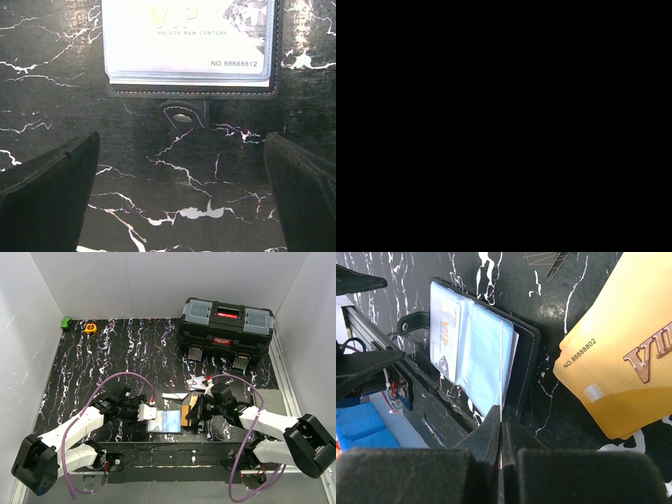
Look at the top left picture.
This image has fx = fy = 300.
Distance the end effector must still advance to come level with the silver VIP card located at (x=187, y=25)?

Roughly 56 mm.

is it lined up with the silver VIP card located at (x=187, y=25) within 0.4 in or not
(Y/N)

N

